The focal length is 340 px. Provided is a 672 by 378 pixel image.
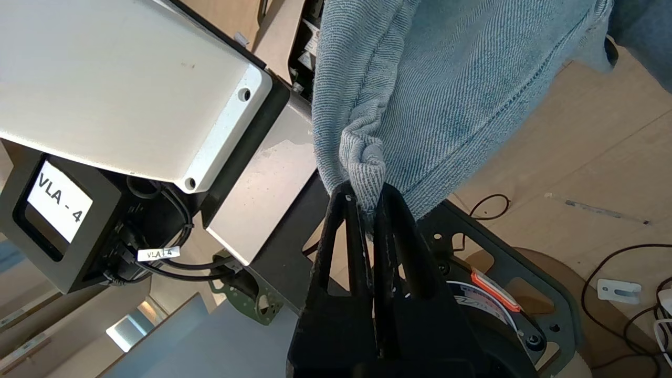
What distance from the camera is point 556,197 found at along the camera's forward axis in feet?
2.970

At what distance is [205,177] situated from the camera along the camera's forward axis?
12.15 inches

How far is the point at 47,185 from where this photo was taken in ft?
1.042

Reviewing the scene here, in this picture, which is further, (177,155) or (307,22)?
(307,22)

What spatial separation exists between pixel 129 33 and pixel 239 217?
6.39 inches

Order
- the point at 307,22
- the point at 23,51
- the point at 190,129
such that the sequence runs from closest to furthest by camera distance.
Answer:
the point at 23,51, the point at 190,129, the point at 307,22

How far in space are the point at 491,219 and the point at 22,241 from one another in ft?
3.355

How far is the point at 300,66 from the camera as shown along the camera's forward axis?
2.779 ft

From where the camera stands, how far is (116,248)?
0.328 m

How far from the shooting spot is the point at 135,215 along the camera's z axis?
0.324 m

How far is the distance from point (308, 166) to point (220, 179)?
0.092 metres

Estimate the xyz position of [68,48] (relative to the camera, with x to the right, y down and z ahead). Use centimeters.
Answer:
(-14.0, -7.4, 17.6)

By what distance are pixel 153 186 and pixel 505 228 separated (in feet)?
3.153

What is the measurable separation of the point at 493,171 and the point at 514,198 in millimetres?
97

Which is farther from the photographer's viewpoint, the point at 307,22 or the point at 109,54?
the point at 307,22

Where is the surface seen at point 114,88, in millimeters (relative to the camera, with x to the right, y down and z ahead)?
(-137, -62, 208)

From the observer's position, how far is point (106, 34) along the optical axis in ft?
0.608

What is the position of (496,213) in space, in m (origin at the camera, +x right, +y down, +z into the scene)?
(0.468, 0.068, 0.990)

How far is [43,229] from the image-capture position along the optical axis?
1.061 ft

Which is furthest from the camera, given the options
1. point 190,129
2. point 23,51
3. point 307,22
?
point 307,22

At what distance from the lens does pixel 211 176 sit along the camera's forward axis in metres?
0.314

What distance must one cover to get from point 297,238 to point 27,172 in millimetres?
264

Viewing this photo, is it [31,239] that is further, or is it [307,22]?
[307,22]
